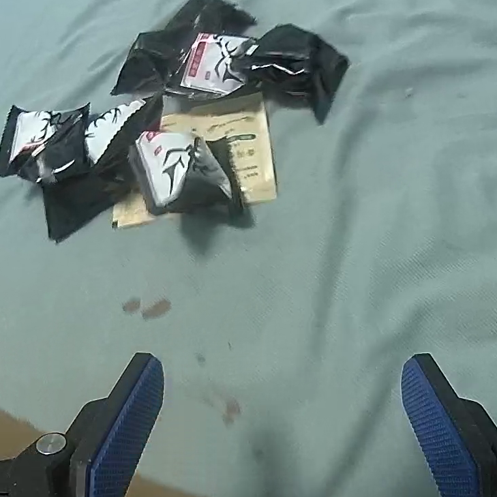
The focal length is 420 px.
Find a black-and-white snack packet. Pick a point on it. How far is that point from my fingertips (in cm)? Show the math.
Where the fingertips would meet: pixel (286, 368), depth ≈ 12.9 cm
Black-and-white snack packet: pixel (181, 171), depth ≈ 18.6 cm
Forward = object depth − fingertip depth = 18.6 − 12.9 = 5.7 cm
Right of the fingertips ≈ -4.7 cm
Down from the fingertips ≈ -7.4 cm
Total distance = √(forward² + right² + down²) = √(5.7² + (-4.7)² + (-7.4)²) = 10.5 cm
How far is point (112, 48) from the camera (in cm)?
29.3
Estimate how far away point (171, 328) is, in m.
0.198
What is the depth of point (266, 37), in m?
0.240
